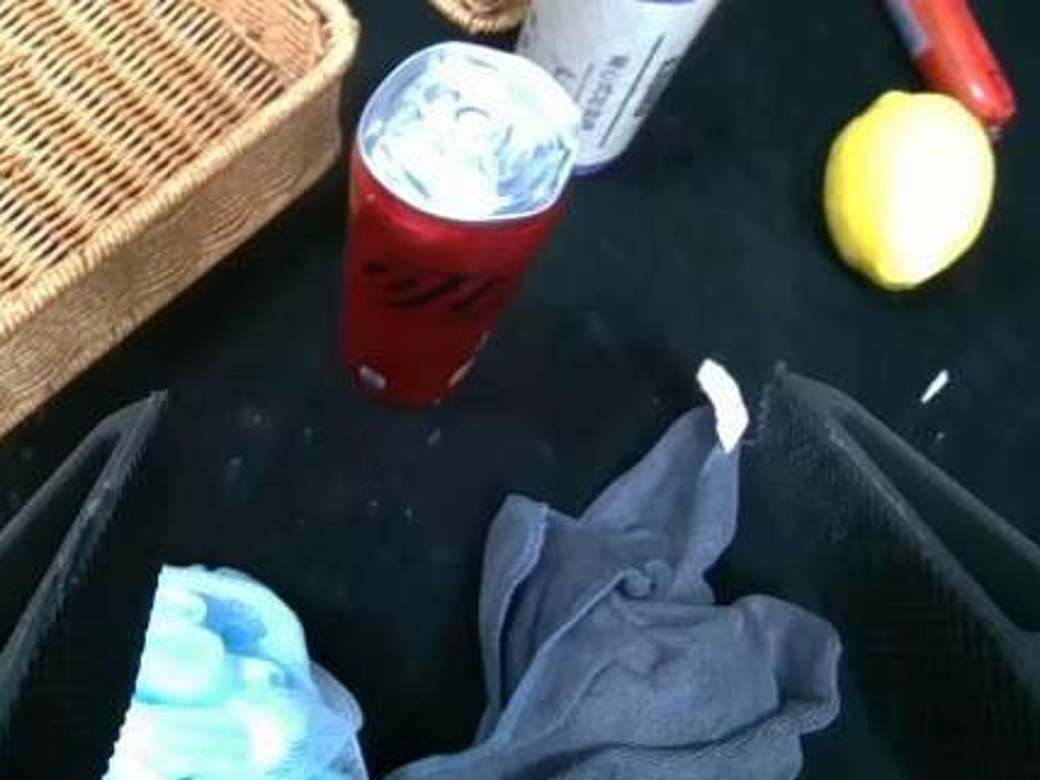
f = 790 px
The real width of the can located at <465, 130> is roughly 5.0 cm.
